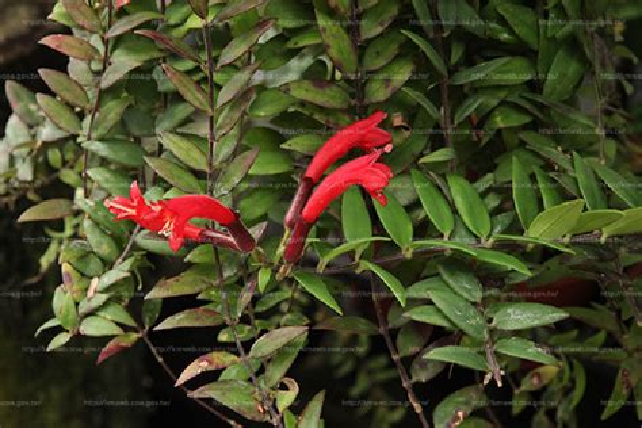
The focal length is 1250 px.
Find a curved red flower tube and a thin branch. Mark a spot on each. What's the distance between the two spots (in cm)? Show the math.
Curved red flower tube: pixel (180, 218), depth ≈ 47.9 cm
Thin branch: pixel (472, 245), depth ≈ 51.7 cm
Difference in the image plane ≈ 11.7 cm
Depth difference = 51.7 − 47.9 = 3.8 cm
Straight-line distance = √(difference in the image plane² + depth difference²) = √(11.7² + 3.8²) = 12.3 cm
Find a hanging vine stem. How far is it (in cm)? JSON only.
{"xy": [210, 106], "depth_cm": 52.9}
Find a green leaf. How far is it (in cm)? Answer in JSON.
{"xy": [532, 241], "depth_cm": 49.4}
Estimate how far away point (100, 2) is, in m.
0.567
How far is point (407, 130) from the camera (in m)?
0.553
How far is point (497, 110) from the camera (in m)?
0.568
